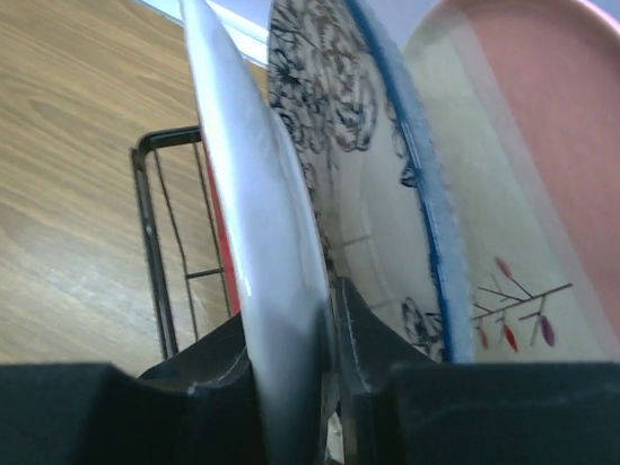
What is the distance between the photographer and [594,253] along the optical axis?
0.15 metres

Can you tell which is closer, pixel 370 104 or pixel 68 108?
pixel 370 104

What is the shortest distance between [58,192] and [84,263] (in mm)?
66

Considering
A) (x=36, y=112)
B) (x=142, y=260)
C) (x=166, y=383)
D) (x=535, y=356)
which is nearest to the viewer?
(x=166, y=383)

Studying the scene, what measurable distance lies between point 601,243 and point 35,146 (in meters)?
0.41

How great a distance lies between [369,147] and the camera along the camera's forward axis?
157mm

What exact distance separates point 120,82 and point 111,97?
0.057 ft

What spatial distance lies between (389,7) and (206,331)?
0.30 meters

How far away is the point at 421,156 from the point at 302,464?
7.2 centimetres

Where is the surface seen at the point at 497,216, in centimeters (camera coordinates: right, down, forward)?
(8.6, -0.8, 20.0)

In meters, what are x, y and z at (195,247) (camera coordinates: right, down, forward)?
(-0.095, 0.013, 0.373)

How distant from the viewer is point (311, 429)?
0.10m

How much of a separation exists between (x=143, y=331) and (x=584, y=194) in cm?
31.3

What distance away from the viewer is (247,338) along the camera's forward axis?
0.09m

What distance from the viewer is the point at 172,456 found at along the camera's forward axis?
5.6 cm

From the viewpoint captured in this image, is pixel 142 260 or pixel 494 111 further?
pixel 142 260

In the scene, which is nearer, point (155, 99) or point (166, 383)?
point (166, 383)

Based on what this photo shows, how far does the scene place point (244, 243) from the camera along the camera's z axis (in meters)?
0.09

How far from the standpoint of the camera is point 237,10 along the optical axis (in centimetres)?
44.1

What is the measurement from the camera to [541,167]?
0.17 metres

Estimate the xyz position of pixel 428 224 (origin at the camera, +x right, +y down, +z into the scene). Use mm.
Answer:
(24, -2, 89)

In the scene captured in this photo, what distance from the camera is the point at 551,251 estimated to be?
172mm

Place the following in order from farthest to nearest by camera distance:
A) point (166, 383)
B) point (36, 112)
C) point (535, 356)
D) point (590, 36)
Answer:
point (36, 112), point (535, 356), point (590, 36), point (166, 383)
